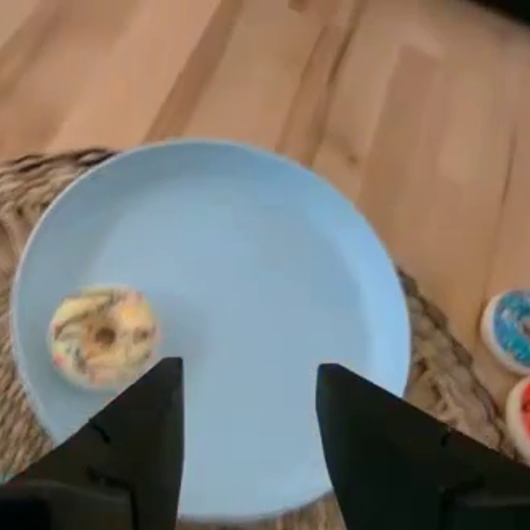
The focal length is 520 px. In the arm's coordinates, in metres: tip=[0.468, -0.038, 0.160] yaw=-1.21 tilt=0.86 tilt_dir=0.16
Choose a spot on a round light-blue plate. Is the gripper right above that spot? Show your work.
Round light-blue plate: at (287, 305)
Where the gripper would land: (167, 479)
Error right in the picture: about 0.058 m
Error up in the picture: about 0.086 m
Picture right, in the arm's axes = (cos(yaw), sin(yaw)) = (cos(-1.21), sin(-1.21)) = (0.353, -0.936)
Picture up, in the arm's axes = (-sin(yaw), cos(yaw)) = (0.936, 0.353)
Move = error right * picture right + error up * picture up = 0.058 * (0.353, -0.936) + 0.086 * (0.936, 0.353) = (0.101, -0.024) m
Goal = tip + move = (0.468, -0.038) + (0.101, -0.024) = (0.569, -0.062) m
Length of the move = sqrt(0.101^2 + (-0.024)^2) = 0.104 m
Lined up (within 0.02 m)? 0.104 >= 0.02, so no
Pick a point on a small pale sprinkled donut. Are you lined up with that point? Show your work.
Small pale sprinkled donut: at (101, 335)
Where the gripper would land: (167, 479)
Error right in the picture: about -0.035 m
Error up in the picture: about 0.056 m
Picture right, in the arm's axes = (cos(yaw), sin(yaw)) = (cos(-1.21), sin(-1.21)) = (0.353, -0.936)
Picture up, in the arm's axes = (-sin(yaw), cos(yaw)) = (0.936, 0.353)
Move = error right * picture right + error up * picture up = -0.035 * (0.353, -0.936) + 0.056 * (0.936, 0.353) = (0.040, 0.053) m
Goal = tip + move = (0.468, -0.038) + (0.040, 0.053) = (0.508, 0.015) m
Length of the move = sqrt(0.040^2 + 0.053^2) = 0.066 m
Lined up (within 0.02 m)? 0.066 >= 0.02, so no
